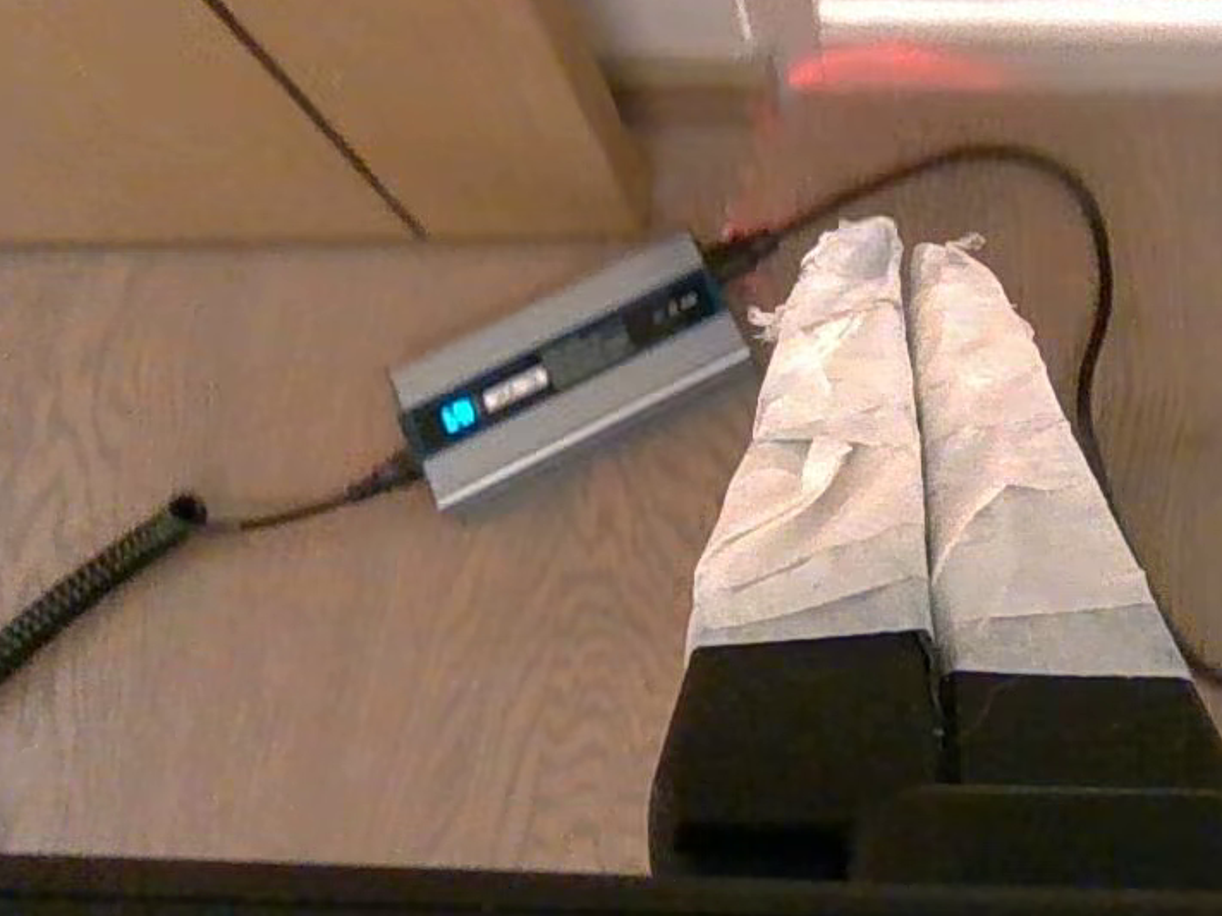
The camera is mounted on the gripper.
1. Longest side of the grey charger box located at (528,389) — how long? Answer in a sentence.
The object referred to as the grey charger box located at (528,389) is roughly 22.6 cm long.
